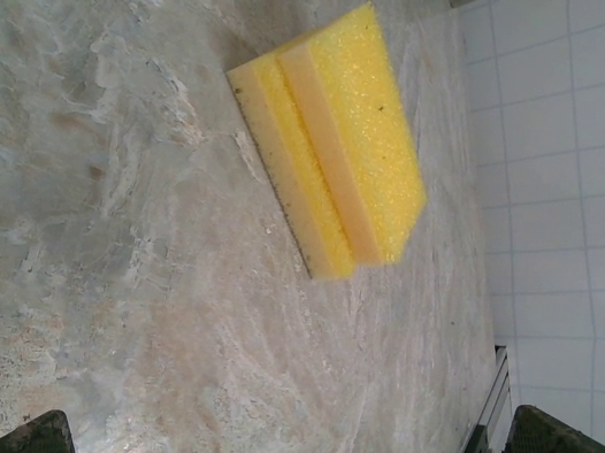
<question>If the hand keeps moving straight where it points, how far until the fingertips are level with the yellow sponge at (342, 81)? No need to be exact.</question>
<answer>roughly 14 cm</answer>
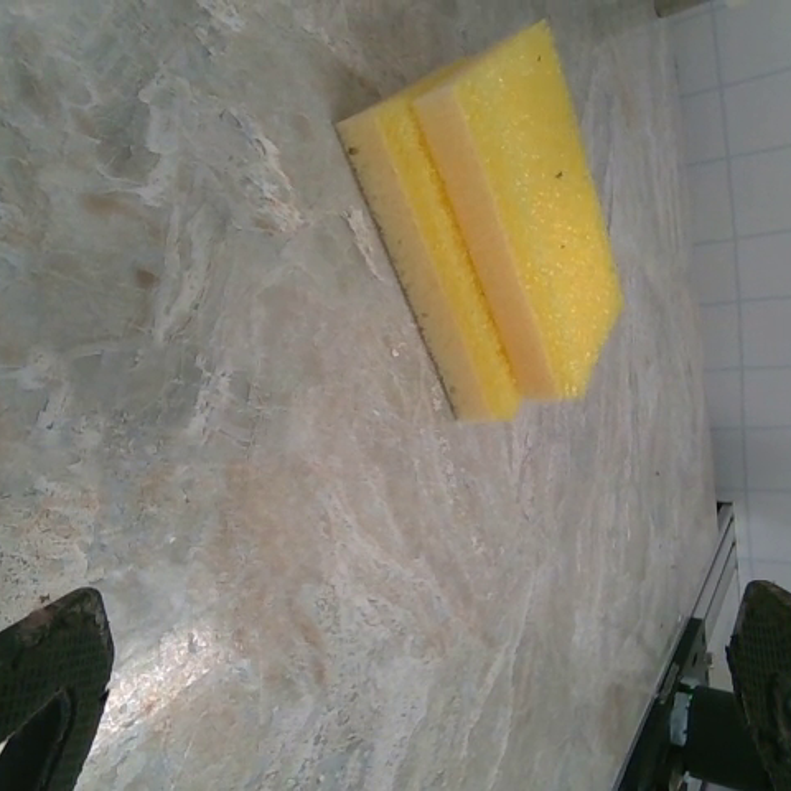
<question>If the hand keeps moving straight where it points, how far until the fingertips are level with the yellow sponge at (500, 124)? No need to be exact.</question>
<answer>roughly 14 cm</answer>
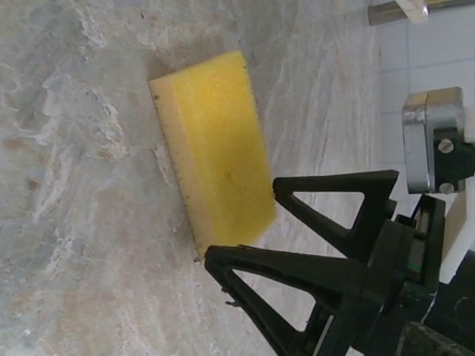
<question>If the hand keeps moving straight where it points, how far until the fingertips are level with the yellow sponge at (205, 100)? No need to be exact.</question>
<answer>roughly 15 cm</answer>
